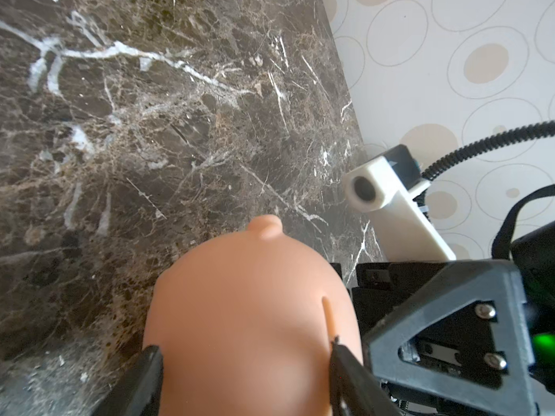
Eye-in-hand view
**What is the distance between the surface at 195,34 and the surface at 152,4, measured point to point?**
4.0 centimetres

**Check whether the distance from the camera to the surface at 472,337 exceeds 30 centimetres. Answer yes or no.**
no

**Which one is closer to the lens, the surface at 507,177 or the surface at 98,83, in this image?**
the surface at 98,83

